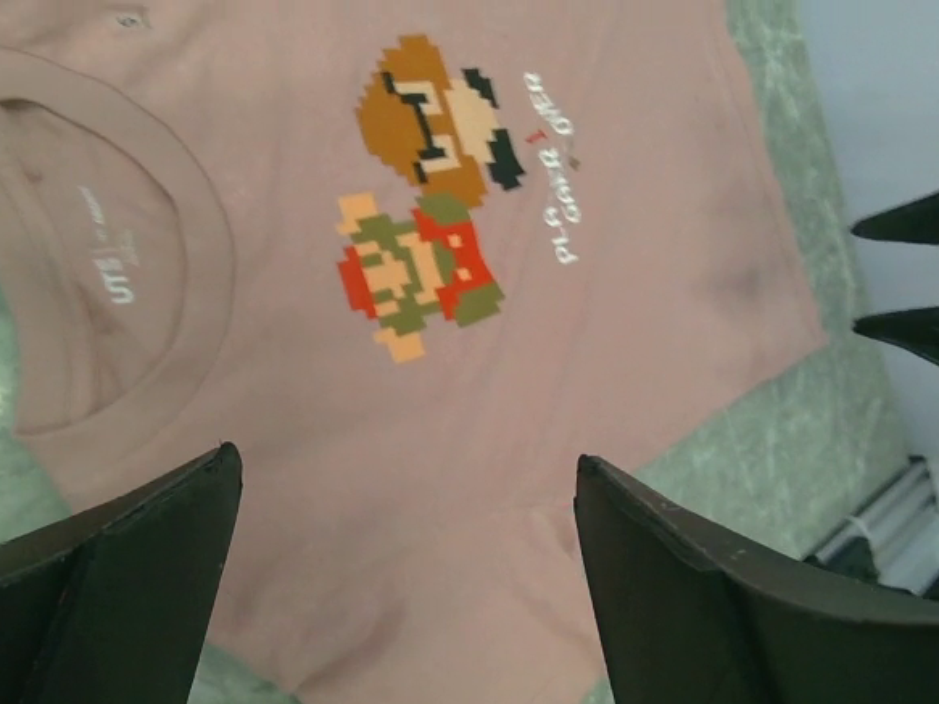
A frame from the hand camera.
Q: how far from the t-shirt near [421, 250] are the gripper tips right now
A: ~23.9 centimeters
